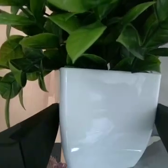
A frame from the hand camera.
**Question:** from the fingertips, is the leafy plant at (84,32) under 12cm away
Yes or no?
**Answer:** Yes.

